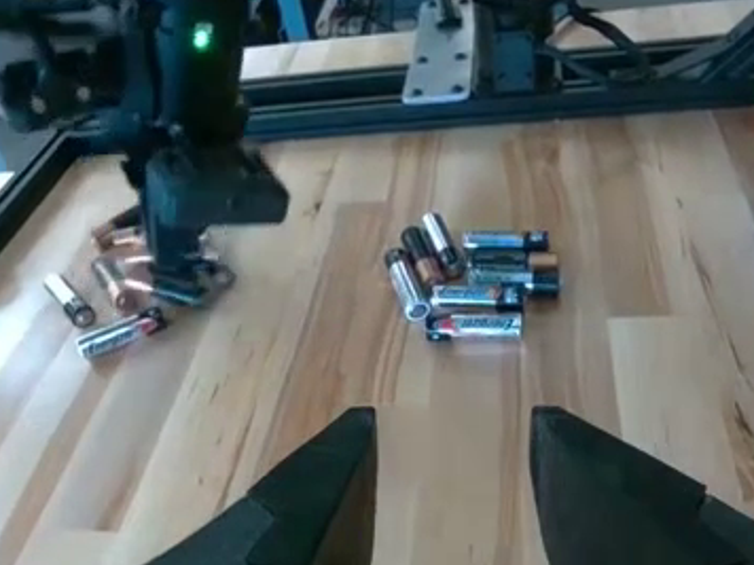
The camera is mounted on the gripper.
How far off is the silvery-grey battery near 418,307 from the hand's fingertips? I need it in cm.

25.9 cm.

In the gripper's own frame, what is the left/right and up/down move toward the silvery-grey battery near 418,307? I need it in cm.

0.2 cm to the left; 6.3 cm down.

